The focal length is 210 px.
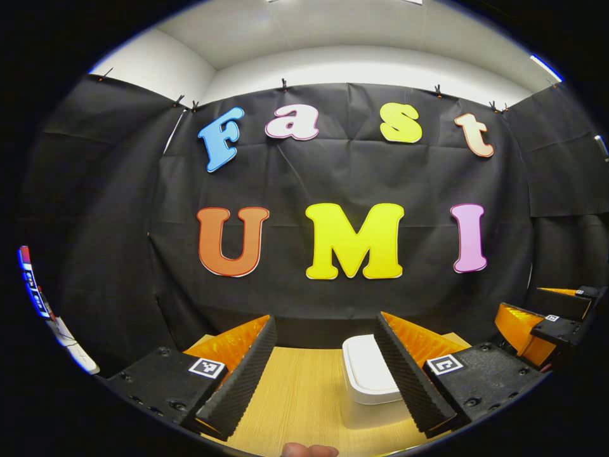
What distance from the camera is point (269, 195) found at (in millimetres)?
704

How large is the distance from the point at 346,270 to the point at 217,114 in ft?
3.211

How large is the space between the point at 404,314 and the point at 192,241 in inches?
33.73

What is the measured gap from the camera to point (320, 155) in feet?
2.292

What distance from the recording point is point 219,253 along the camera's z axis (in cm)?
69.5

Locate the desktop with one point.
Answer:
[297, 400]

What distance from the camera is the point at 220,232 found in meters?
0.701

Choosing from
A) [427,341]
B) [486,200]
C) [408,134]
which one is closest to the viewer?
[427,341]

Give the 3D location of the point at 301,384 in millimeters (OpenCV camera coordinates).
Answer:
(-27, 517, 430)

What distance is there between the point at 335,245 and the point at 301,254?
4.58 inches

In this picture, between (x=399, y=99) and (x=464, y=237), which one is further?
(x=399, y=99)

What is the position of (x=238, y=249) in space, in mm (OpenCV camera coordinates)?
(-237, 84, 692)

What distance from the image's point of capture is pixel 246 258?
2.236 feet

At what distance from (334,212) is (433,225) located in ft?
1.187

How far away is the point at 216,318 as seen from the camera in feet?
2.240

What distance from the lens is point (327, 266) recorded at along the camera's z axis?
0.653 metres

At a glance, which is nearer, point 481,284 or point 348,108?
point 481,284

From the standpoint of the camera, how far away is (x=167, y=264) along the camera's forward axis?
27.92 inches
